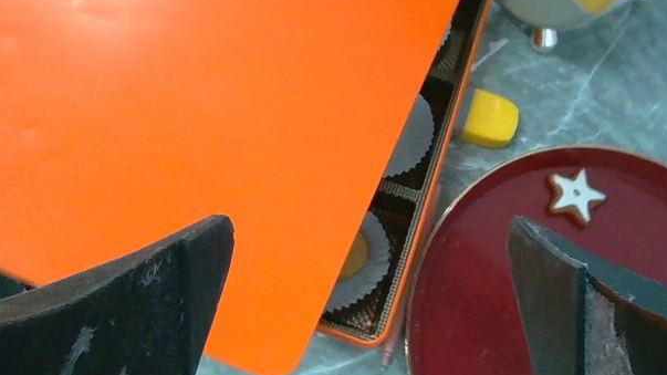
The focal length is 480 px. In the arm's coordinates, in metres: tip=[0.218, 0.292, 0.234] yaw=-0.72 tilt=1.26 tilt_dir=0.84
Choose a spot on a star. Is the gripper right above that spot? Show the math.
Star: pixel (576, 198)
Spot straight below the gripper: (370, 303)
Gap right in the picture ≈ 0.165 m
Gap up in the picture ≈ 0.085 m
Picture right, in the arm's axes = (cos(yaw), sin(yaw)) = (cos(-0.72), sin(-0.72)) = (0.752, -0.659)
Picture up, in the arm's axes = (-sin(yaw), cos(yaw)) = (0.659, 0.752)
Move = gap right × picture right + gap up × picture up = 0.165 × (0.752, -0.659) + 0.085 × (0.659, 0.752) = (0.180, -0.045) m
Target = tip + move = (0.218, 0.292) + (0.180, -0.045) = (0.398, 0.247) m
Length of the move = √(0.180² + (-0.045)²) = 0.186 m
Lined up (within 0.02 m)? 0.186 ≥ 0.02, so no
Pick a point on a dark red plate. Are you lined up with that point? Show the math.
Dark red plate: pixel (664, 225)
Spot straight below the gripper: (370, 303)
Gap right in the picture ≈ 0.243 m
Gap up in the picture ≈ 0.068 m
Picture right, in the arm's axes = (cos(yaw), sin(yaw)) = (cos(-0.72), sin(-0.72)) = (0.752, -0.659)
Picture up, in the arm's axes = (-sin(yaw), cos(yaw)) = (0.659, 0.752)
Move = gap right × picture right + gap up × picture up = 0.243 × (0.752, -0.659) + 0.068 × (0.659, 0.752) = (0.228, -0.109) m
Target = tip + move = (0.218, 0.292) + (0.228, -0.109) = (0.446, 0.183) m
Length of the move = √(0.228² + (-0.109)²) = 0.253 m
Lined up (within 0.02 m)? 0.253 ≥ 0.02, so no
